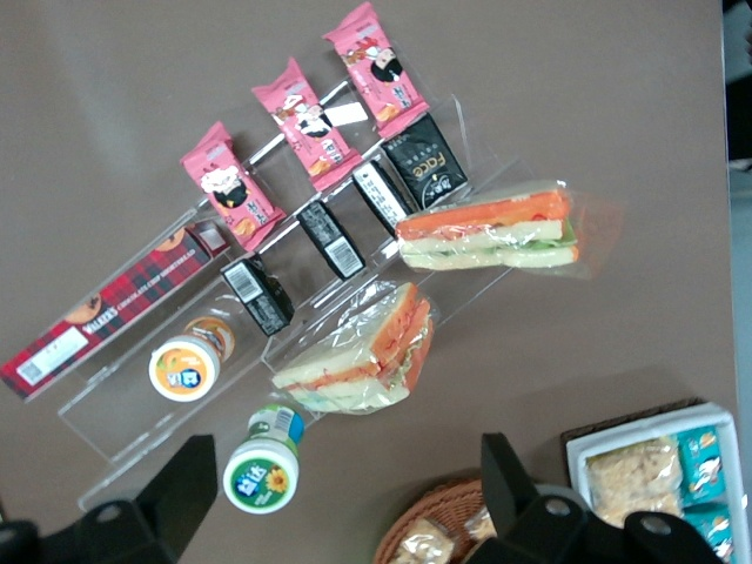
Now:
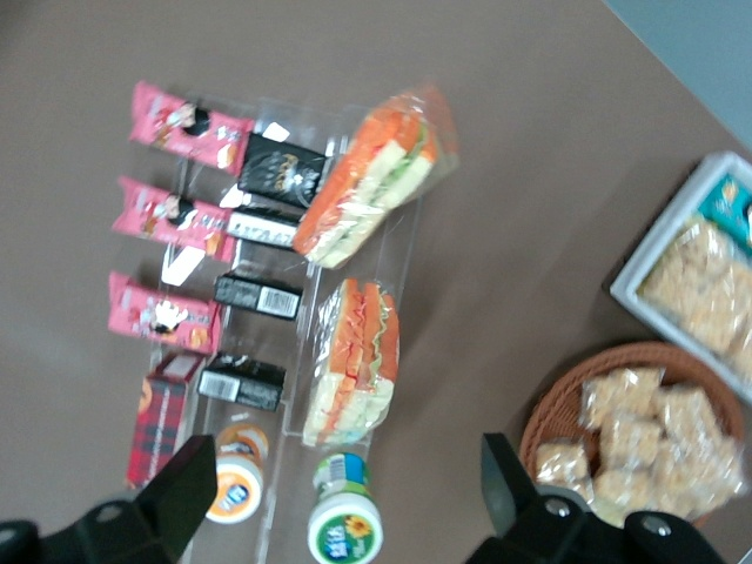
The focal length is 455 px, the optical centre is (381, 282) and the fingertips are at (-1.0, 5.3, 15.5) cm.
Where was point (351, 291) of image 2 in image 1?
[410, 296]
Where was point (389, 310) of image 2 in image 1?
[427, 333]
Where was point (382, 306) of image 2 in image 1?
[425, 325]
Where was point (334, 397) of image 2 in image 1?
[349, 369]
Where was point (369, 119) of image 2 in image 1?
[554, 192]
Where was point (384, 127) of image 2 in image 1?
[560, 208]
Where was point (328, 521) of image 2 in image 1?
[259, 458]
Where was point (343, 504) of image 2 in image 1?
[279, 454]
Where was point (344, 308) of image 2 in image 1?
[400, 306]
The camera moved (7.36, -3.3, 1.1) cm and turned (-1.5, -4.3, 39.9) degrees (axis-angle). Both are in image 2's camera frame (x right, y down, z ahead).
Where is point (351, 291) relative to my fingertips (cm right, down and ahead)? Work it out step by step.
Match in image 1: (410, 296)
Lens distortion: small
With the camera's turn undone = (410, 296) rotated by (1.5, 4.3, -39.9) degrees = (440, 252)
Shift in x = 440 − 351 = 89 px
Pixels from centre = 440 − 381 = 59 px
Depth = (focal length × move right − pixels from centre × move ahead) ÷ shift = (455 × 7.36 − 59 × 1.1) ÷ 89 = (3348.8 − 64.9) ÷ 89 = 3283.9 ÷ 89 = 36.9 cm
Right of the camera = (x − centre x) × depth ÷ focal length = (351 − 381) × 36.9 ÷ 455 = -2.4 cm
Down from the camera = (y − centre y) × depth ÷ focal length = (291 − 282) × 36.9 ÷ 455 = 0.7 cm
Offset = (right, down, depth) − fingertips = (-2.4, 0.7, 36.9) − (-1.0, 5.3, 15.5) = (-1.4, -4.6, 21.4) cm
If I closed now, would that point be between the fingertips? no
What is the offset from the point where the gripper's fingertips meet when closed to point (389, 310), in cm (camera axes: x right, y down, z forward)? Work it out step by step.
Match in image 1: (427, 333)
Lens distortion: small
With the camera's turn undone = (427, 333) rotated by (1.5, 4.3, -39.9) degrees = (477, 269)
Shift in x = 477 − 389 = 88 px
Pixels from centre = 477 − 381 = 96 px
Depth = (focal length × move right − pixels from centre × move ahead) ÷ shift = (455 × 7.36 − 96 × 1.1) ÷ 88 = (3348.8 − 105.6) ÷ 88 = 3243.2 ÷ 88 = 36.9 cm
Right of the camera = (x − centre x) × depth ÷ focal length = (389 − 381) × 36.9 ÷ 455 = 0.6 cm
Down from the camera = (y − centre y) × depth ÷ focal length = (310 − 282) × 36.9 ÷ 455 = 2.3 cm
Offset = (right, down, depth) − fingertips = (0.6, 2.3, 36.9) − (-1.0, 5.3, 15.5) = (1.6, -3.0, 21.4) cm
If I closed now, would that point be between the fingertips? no
